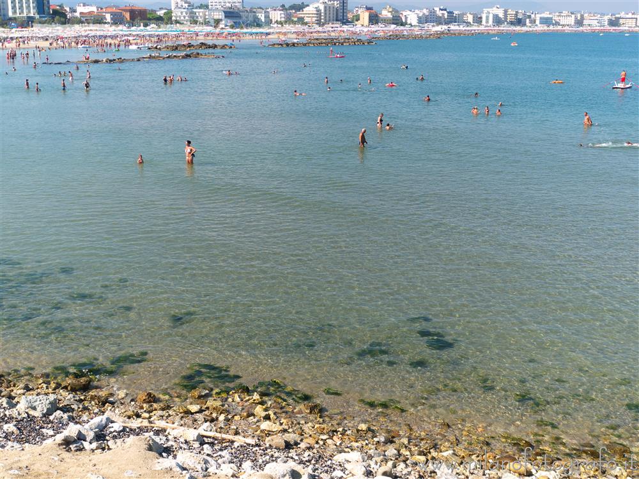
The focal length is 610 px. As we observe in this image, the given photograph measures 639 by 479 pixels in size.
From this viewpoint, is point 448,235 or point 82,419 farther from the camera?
point 448,235

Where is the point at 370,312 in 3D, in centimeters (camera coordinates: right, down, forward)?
(137, 197, 1638)

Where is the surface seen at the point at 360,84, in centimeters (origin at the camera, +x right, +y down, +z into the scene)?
(492, -1849, 7244)

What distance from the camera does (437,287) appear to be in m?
17.8

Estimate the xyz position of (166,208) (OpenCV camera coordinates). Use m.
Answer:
(-6.34, -1.28, 25.16)

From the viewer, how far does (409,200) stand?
85.5 feet

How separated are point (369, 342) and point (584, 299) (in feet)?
21.4

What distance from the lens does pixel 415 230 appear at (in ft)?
73.2

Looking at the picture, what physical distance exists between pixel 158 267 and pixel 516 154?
75.8 ft

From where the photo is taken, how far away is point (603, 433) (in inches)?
461

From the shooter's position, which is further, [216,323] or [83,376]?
[216,323]

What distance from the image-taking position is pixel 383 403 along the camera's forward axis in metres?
12.6

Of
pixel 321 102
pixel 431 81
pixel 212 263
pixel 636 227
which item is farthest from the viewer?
pixel 431 81

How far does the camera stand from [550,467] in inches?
416

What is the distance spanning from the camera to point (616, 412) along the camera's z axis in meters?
12.3

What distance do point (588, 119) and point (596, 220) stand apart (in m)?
24.0

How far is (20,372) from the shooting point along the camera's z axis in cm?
1360

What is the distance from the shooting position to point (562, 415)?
40.2 ft

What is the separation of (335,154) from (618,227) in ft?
53.4

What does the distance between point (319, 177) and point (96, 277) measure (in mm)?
13850

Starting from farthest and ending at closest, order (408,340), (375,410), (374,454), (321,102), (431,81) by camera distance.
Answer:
(431,81)
(321,102)
(408,340)
(375,410)
(374,454)

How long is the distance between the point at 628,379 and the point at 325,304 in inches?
298

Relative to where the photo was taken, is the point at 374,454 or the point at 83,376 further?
the point at 83,376
